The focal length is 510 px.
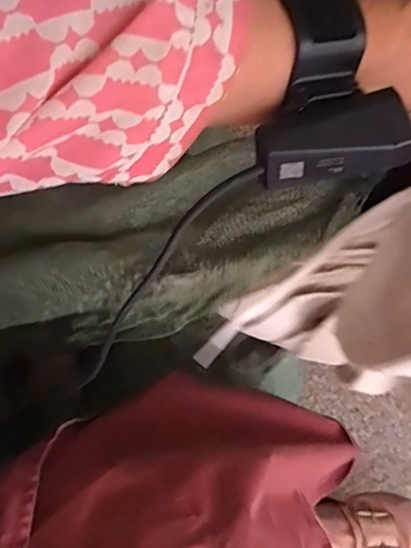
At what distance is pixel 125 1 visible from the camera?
19.7cm

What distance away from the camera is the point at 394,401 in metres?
0.806

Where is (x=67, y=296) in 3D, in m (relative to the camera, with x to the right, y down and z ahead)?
(-0.116, 0.018, 0.425)

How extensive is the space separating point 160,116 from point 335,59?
0.086 metres

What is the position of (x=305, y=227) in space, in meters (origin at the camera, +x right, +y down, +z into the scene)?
(0.070, -0.034, 0.362)

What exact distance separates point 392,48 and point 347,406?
64.4 centimetres

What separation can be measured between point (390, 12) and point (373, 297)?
0.166 metres

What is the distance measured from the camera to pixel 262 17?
221mm

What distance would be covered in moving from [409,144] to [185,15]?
114 millimetres

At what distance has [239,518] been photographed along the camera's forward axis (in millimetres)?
322

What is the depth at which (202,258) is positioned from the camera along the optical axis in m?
0.370

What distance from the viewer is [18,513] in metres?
0.305

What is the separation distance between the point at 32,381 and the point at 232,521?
1.580 ft

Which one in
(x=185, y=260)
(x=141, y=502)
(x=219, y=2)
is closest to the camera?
(x=219, y=2)

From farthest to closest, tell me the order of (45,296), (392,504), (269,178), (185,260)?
(392,504), (45,296), (185,260), (269,178)

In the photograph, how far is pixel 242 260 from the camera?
358 millimetres

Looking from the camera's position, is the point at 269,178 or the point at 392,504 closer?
the point at 269,178

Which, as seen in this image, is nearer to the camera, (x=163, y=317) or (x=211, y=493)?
(x=211, y=493)

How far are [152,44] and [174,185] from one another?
0.227m

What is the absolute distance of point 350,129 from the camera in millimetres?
231

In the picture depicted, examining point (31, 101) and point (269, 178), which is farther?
point (269, 178)

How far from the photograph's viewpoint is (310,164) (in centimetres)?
23.6

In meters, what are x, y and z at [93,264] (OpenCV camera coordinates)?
(-0.090, -0.008, 0.407)
